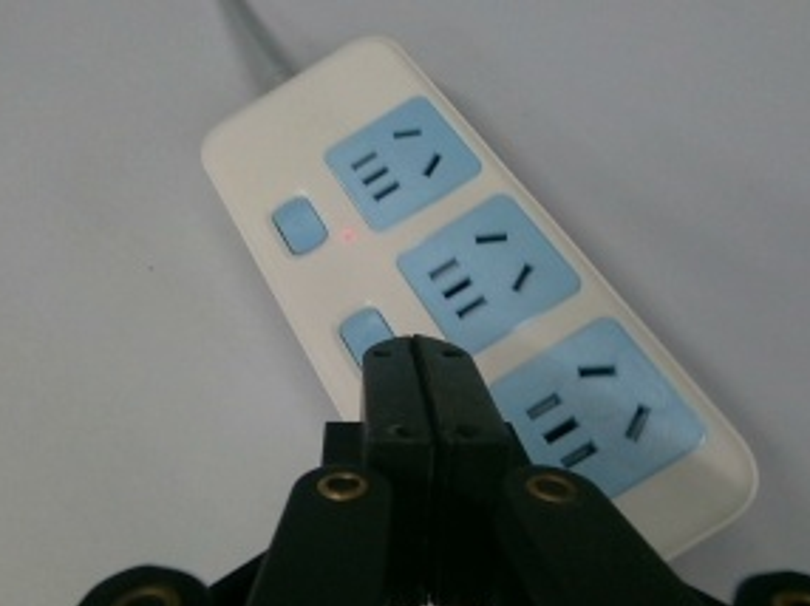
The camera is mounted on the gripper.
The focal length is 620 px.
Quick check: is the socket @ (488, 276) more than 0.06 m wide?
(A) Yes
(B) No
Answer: B
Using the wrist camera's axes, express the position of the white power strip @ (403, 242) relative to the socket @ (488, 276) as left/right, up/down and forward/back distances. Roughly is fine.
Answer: left: 0.02 m, up: 0.01 m, forward: 0.01 m
